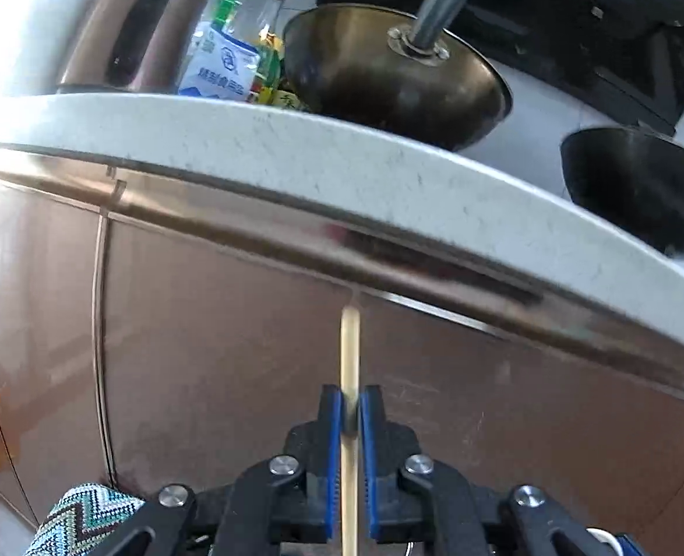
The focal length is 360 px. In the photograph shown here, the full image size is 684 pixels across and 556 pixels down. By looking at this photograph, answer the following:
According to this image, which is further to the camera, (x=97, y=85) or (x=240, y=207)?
(x=97, y=85)

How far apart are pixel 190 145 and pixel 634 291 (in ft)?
0.901

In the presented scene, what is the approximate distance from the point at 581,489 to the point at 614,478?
1.38 inches

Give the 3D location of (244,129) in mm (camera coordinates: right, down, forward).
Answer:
(-52, -81, 176)

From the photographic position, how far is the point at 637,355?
174 mm

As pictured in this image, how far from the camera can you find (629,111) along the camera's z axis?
1.835 feet

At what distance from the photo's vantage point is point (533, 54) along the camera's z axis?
1.893 ft

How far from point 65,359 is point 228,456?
0.562 ft

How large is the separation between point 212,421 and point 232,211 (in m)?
0.144

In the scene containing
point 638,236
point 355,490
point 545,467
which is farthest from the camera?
point 638,236

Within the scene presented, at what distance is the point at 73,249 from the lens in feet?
0.704

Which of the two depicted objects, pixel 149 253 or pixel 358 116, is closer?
pixel 149 253

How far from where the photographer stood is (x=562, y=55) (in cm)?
54.8

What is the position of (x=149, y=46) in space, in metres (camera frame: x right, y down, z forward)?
(-0.180, -0.219, 0.248)

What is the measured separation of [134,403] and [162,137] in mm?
195

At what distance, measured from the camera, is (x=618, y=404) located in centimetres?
18.3

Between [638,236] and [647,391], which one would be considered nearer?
[647,391]

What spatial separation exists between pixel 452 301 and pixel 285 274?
3.62 inches

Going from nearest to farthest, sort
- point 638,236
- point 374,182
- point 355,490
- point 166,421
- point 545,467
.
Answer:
point 355,490, point 374,182, point 545,467, point 166,421, point 638,236

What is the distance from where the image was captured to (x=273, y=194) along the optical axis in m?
0.185

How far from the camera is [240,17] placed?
431mm

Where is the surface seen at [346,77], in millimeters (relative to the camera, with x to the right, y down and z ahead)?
(4, -231, 365)

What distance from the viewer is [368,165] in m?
0.172
